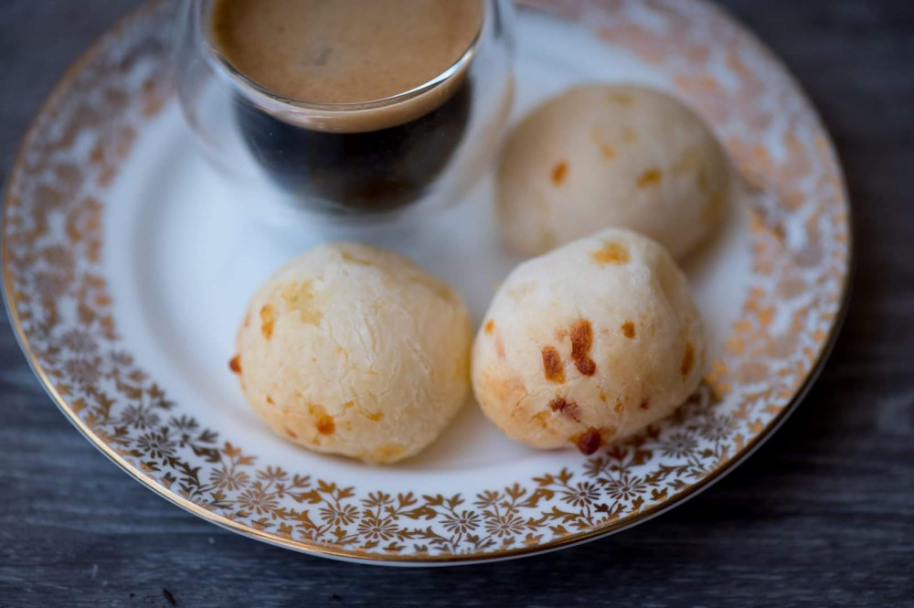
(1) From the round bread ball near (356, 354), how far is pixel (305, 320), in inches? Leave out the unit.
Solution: 0.5
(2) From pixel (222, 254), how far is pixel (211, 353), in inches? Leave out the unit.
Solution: 1.2
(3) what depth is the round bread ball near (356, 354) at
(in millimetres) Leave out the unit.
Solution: 283
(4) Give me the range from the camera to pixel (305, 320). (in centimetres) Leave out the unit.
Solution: 28.7
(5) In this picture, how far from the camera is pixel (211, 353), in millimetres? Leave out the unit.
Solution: 320
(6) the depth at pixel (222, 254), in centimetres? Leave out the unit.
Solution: 33.9
